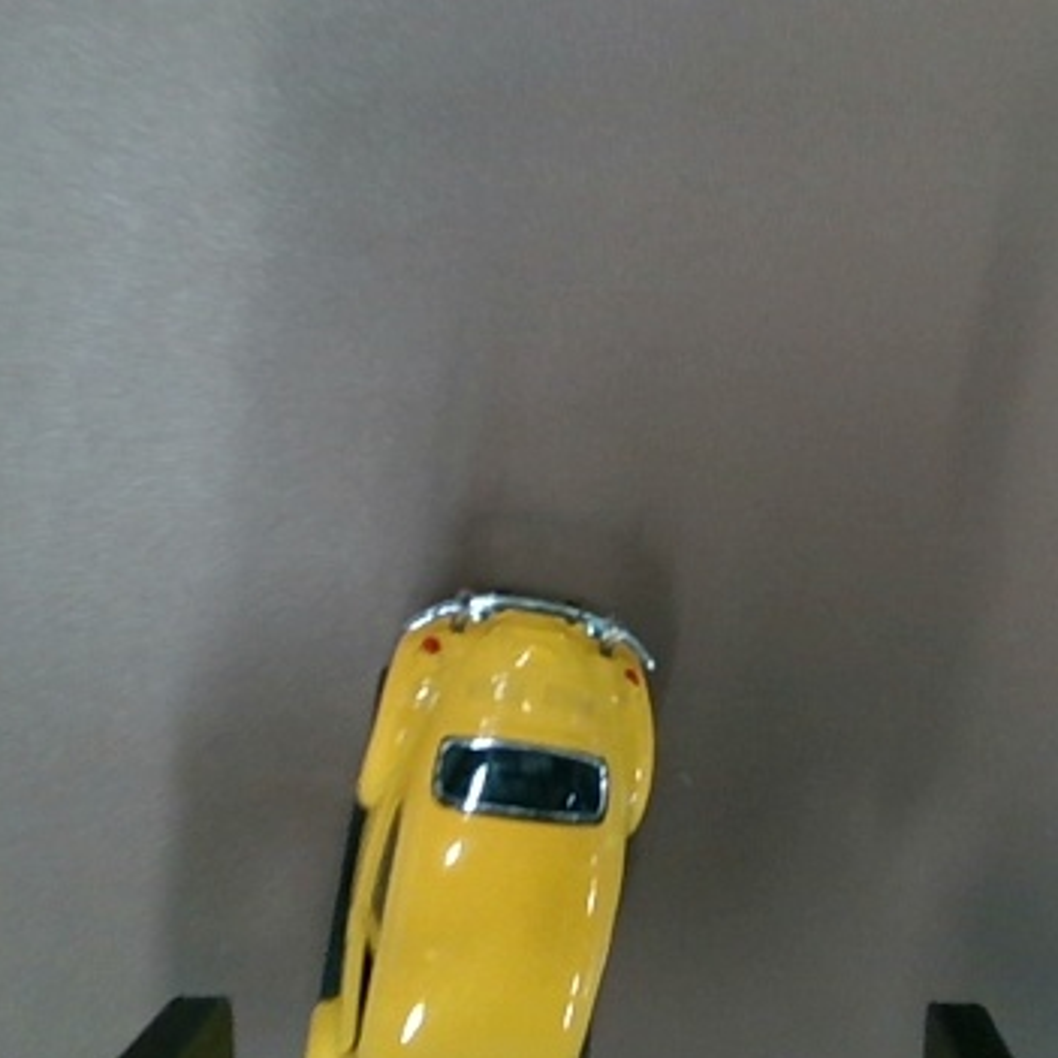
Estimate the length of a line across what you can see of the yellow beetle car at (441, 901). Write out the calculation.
Real span ≈ 3.8 cm
Edges: (341, 881), (610, 935)
Span in the image = sqrt((610 - 341)^2 + (935 - 881)^2) = 274 px
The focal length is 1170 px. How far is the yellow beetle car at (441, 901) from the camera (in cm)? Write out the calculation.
Distance = focal length * real span / span in the image = 1170 * 3.8 / 274 = 16.2 cm
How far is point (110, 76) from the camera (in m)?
0.154
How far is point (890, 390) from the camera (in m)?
0.185
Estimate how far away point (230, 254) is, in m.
0.162
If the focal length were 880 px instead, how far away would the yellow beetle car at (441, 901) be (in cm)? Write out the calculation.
Distance = focal length * real span / span in the image = 880 * 3.8 / 274 = 12.2 cm
